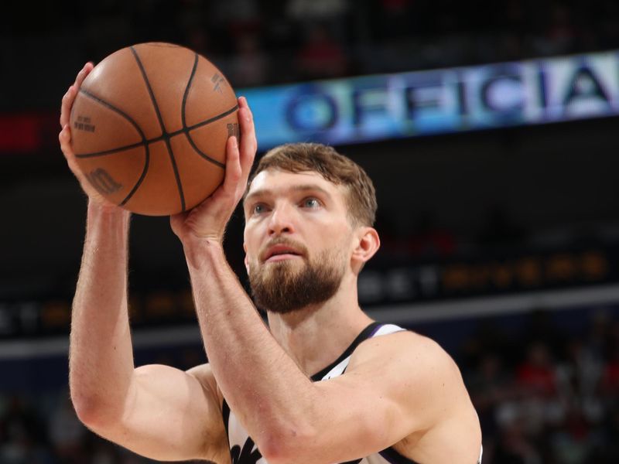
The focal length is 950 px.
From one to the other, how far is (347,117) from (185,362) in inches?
131

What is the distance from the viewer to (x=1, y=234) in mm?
13836

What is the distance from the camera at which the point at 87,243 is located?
2.95 metres

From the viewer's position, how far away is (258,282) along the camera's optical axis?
3.20 metres

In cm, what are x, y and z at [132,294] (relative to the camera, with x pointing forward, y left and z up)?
(1070, 199, -70)

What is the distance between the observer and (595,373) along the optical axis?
31.3 feet

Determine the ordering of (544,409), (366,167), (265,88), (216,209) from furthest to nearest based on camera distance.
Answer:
(366,167)
(265,88)
(544,409)
(216,209)

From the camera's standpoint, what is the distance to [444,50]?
35.5ft

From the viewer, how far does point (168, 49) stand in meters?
2.88

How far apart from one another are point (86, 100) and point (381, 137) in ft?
27.3

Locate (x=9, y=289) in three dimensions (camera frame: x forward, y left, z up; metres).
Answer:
(12.91, 4.08, -0.78)

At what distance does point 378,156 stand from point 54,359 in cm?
519

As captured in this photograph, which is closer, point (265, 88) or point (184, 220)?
point (184, 220)

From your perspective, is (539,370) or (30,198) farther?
(30,198)

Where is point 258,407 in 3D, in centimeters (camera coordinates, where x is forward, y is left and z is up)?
(251, 13, -47)

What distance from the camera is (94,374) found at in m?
2.97

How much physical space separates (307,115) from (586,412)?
4354 millimetres

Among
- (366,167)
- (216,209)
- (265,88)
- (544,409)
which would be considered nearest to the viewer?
(216,209)

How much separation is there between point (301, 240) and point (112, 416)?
0.84m

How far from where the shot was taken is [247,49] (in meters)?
11.1

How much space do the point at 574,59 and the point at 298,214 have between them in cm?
835

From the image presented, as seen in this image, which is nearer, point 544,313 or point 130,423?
point 130,423

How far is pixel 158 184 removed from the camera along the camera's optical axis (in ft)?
8.75
